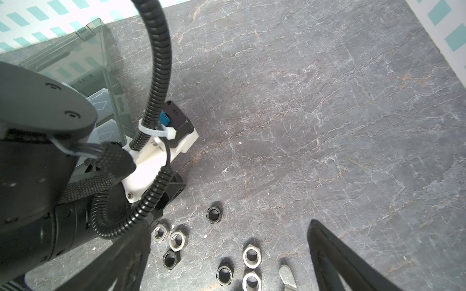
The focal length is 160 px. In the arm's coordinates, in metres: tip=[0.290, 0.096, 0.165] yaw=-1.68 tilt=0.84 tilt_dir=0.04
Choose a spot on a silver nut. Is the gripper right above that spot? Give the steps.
Silver nut: pixel (251, 253)
Where the gripper would land: (245, 216)
Offset right in the image ≈ 0.007 m
Offset up in the image ≈ -0.043 m
Image right, in the arm's axes = (cos(yaw), sin(yaw)) = (cos(-1.68), sin(-1.68)) = (-0.109, -0.994)
Image up, in the arm's axes = (-sin(yaw), cos(yaw)) = (0.994, -0.109)
Move = offset right × image right + offset up × image up = 0.007 × (-0.109, -0.994) + (-0.043) × (0.994, -0.109) = (-0.044, -0.002) m
Goal = tip + move = (0.290, 0.096) + (-0.044, -0.002) = (0.246, 0.094) m
Length of the move = √((-0.044)² + (-0.002)²) = 0.044 m
Lined up (within 0.02 m)? 0.044 ≥ 0.02, so no
